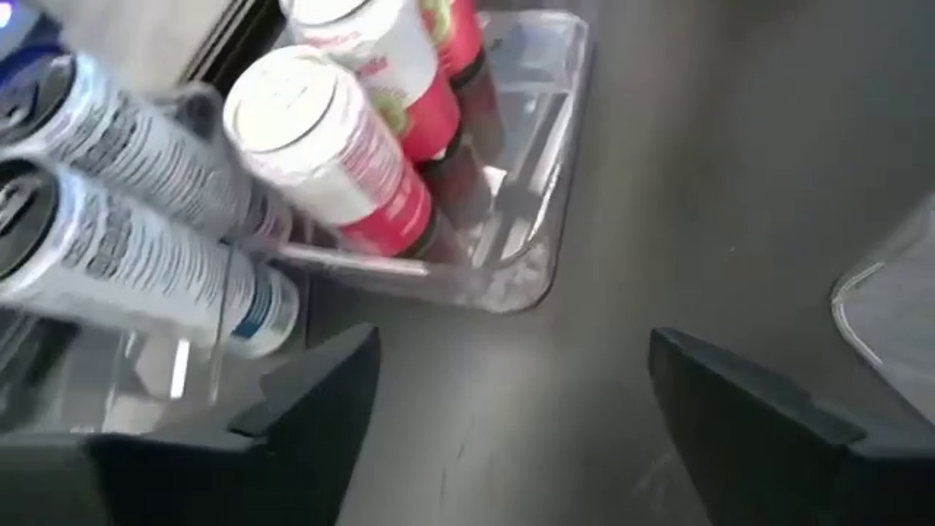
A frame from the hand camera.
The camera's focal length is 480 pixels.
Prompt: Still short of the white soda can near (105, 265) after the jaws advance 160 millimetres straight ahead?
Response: no

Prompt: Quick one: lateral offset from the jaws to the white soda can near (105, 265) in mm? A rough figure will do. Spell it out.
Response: one hundred fifty-six millimetres to the left

